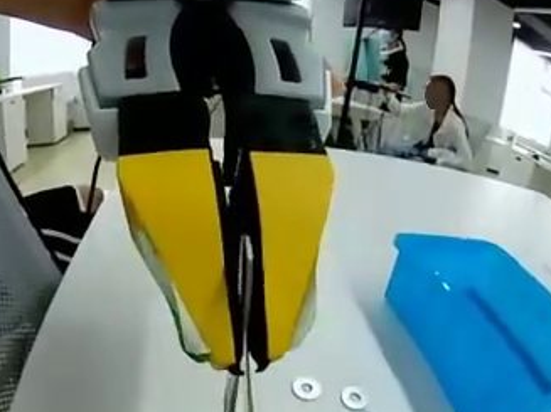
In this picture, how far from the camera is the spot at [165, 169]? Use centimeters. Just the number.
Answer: 7.4
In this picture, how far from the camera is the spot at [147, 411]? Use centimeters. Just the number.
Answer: 14.4
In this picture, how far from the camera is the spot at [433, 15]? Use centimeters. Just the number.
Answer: 397.2
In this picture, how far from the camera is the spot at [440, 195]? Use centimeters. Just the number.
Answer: 58.1
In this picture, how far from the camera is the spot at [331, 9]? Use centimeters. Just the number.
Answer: 387.0
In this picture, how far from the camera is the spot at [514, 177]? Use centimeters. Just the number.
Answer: 267.1
